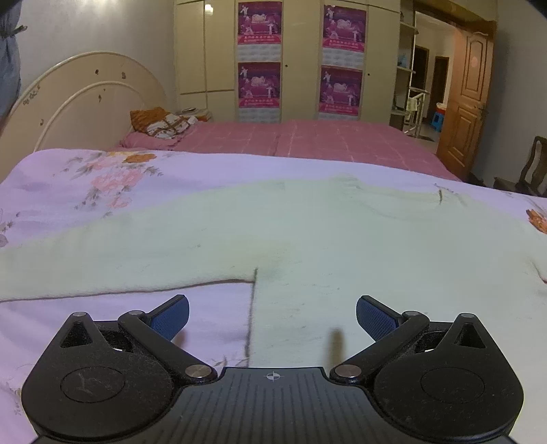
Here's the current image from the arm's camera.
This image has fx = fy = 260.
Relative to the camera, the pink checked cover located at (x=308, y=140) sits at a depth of 1.3 m.
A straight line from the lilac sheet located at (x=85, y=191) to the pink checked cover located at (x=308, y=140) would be 1.2 m long.
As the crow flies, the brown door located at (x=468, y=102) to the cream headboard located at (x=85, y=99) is 3.5 m.
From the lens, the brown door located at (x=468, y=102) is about 2.0 m away.
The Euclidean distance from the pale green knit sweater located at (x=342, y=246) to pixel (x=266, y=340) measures 0.1 m.
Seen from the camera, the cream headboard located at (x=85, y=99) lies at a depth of 0.9 m.
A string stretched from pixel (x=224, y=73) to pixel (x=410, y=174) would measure 2.2 m.
